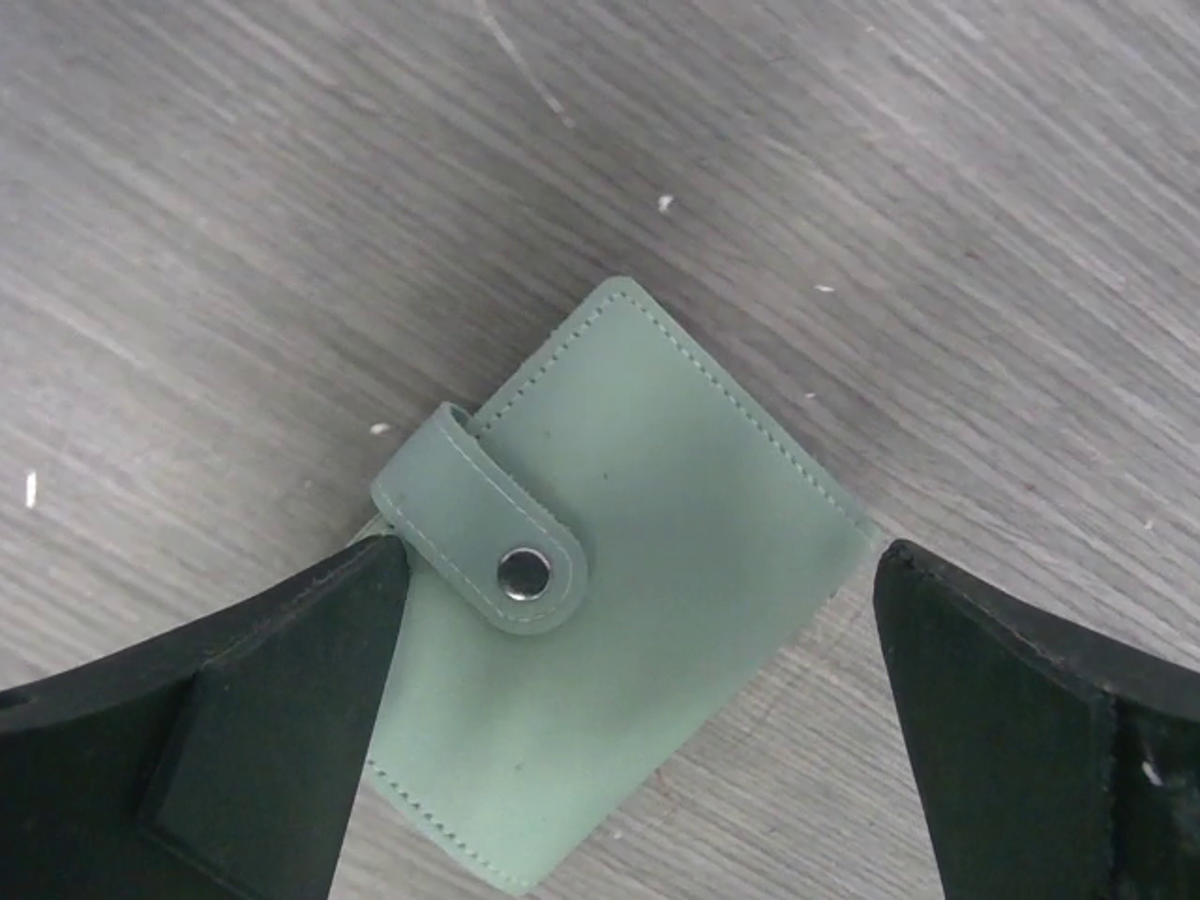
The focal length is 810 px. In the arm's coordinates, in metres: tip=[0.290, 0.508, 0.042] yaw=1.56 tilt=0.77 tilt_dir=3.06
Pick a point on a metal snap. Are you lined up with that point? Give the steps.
Metal snap: at (524, 567)
Going straight down, the gripper lands at: (632, 554)
Error right in the picture ≈ -0.020 m
Error up in the picture ≈ -0.001 m
Picture right, in the arm's axes = (cos(yaw), sin(yaw)) = (cos(1.56), sin(1.56)) = (0.011, 1.000)
Picture up, in the arm's axes = (-sin(yaw), cos(yaw)) = (-1.000, 0.011)
Move = error right * picture right + error up * picture up = -0.020 * (0.011, 1.000) + (-0.001) * (-1.000, 0.011) = (0.001, -0.020) m
Target = tip + move = (0.290, 0.508) + (0.001, -0.020) = (0.291, 0.488) m
Distance to move = sqrt(0.001^2 + (-0.020)^2) = 0.02002 m
Lined up (within 0.02 m)? 0.02002 >= 0.02, so no
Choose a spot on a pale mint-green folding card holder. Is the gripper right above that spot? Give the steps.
Pale mint-green folding card holder: at (623, 479)
Going straight down, the gripper lands at: (632, 554)
Error right in the picture ≈ -0.001 m
Error up in the picture ≈ 0.014 m
Picture right, in the arm's axes = (cos(yaw), sin(yaw)) = (cos(1.56), sin(1.56)) = (0.011, 1.000)
Picture up, in the arm's axes = (-sin(yaw), cos(yaw)) = (-1.000, 0.011)
Move = error right * picture right + error up * picture up = -0.001 * (0.011, 1.000) + 0.014 * (-1.000, 0.011) = (-0.014, -0.001) m
Target = tip + move = (0.290, 0.508) + (-0.014, -0.001) = (0.276, 0.507) m
Distance to move = sqrt((-0.014)^2 + (-0.001)^2) = 0.014 m
Lined up (within 0.02 m)? 0.014 < 0.02, so yes
